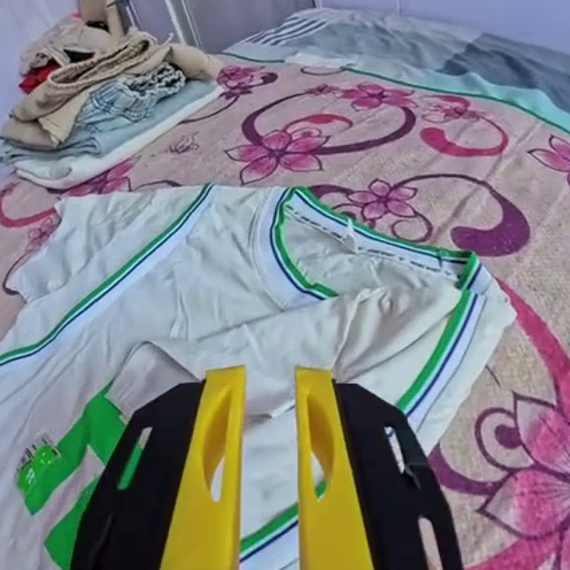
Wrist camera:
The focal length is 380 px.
Question: is the spot at (x=431, y=161) more distant from the lens than the spot at (x=380, y=310)
Answer yes or no.
Answer: yes

Question: So how far away from us is the spot at (x=75, y=116) in this picture?
Answer: 0.487 meters

Question: Figure out whether the spot at (x=298, y=85) or the spot at (x=329, y=360) is nearer the camera.
Answer: the spot at (x=329, y=360)

Question: how far the spot at (x=380, y=310) from the spot at (x=298, y=85)
Answer: 0.543 meters

Question: Say the depth of the spot at (x=298, y=317).
Answer: 0.292 meters

